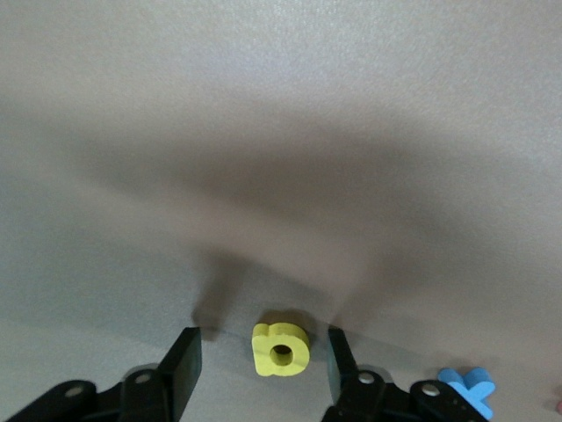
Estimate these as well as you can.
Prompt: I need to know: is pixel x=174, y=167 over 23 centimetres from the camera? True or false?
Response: False.

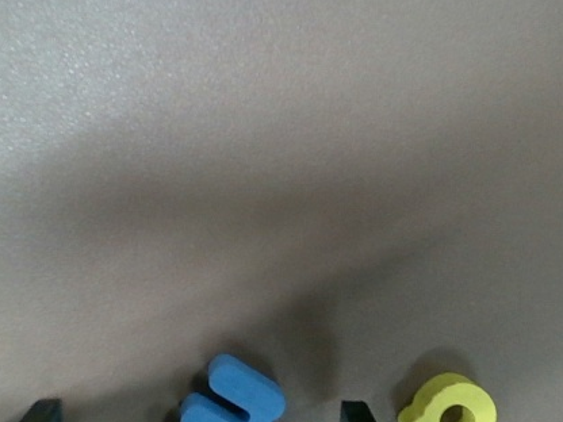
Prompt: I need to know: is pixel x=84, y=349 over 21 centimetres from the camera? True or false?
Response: False.

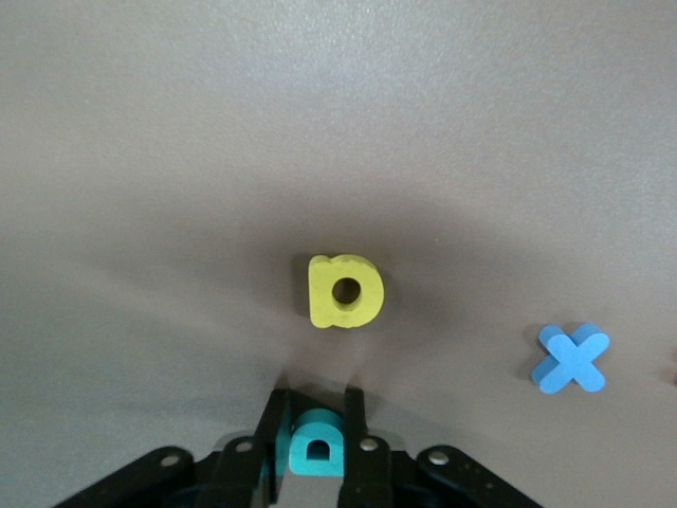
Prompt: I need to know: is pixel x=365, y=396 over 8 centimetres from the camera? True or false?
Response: True.

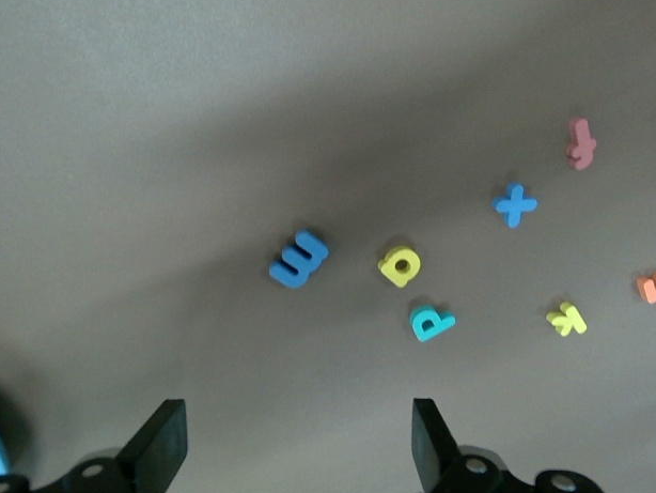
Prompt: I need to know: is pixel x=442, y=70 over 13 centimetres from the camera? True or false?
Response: True.

